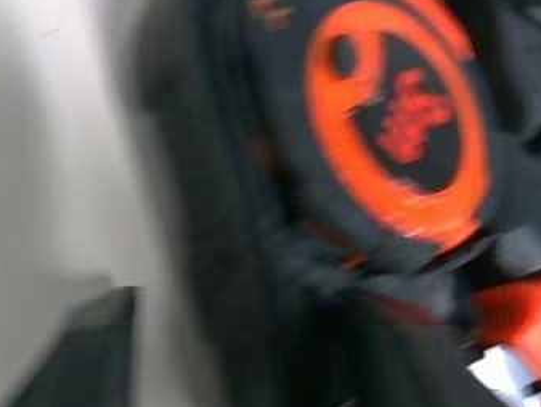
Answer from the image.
- How far back from the lens is pixel 292,303? Tell me briefly.
- 100 millimeters.
- At what distance from the camera does pixel 419,287 appear? Tell me briefly.
- 120 millimeters, roughly.
- Is pixel 77,36 more distant from the camera than 70 millimeters?
- yes
